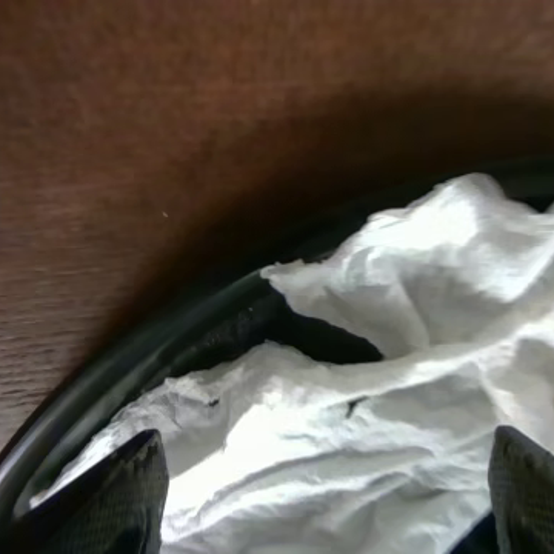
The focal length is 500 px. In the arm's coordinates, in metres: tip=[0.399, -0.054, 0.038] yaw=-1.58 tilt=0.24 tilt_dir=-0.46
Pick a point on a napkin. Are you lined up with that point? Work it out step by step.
Napkin: at (485, 354)
Spot straight below the gripper: (318, 403)
Gap right in the image: about 0.041 m
Gap up in the image: about 0.008 m
Image right, in the arm's axes = (cos(yaw), sin(yaw)) = (cos(-1.58), sin(-1.58)) = (-0.009, -1.000)
Image up, in the arm's axes = (-sin(yaw), cos(yaw)) = (1.000, -0.009)
Move = gap right * image right + gap up * image up = 0.041 * (-0.009, -1.000) + 0.008 * (1.000, -0.009) = (0.008, -0.041) m
Goal = tip + move = (0.399, -0.054) + (0.008, -0.041) = (0.407, -0.095) m
Length of the move = sqrt(0.008^2 + (-0.041)^2) = 0.042 m
Lined up (within 0.02 m)? 0.042 >= 0.02, so no
